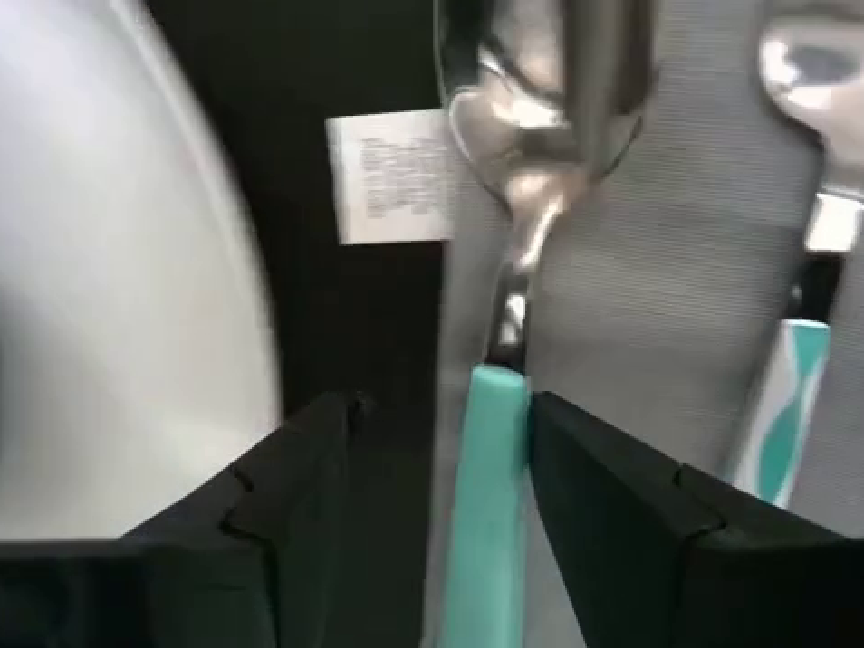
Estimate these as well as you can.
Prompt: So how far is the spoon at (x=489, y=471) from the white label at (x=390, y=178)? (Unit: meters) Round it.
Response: 0.06 meters

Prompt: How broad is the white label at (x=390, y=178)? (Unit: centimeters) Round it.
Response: 2 centimeters

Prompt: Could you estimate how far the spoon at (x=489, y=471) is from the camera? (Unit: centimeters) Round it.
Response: 11 centimeters

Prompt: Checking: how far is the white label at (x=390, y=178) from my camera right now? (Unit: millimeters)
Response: 112 millimeters

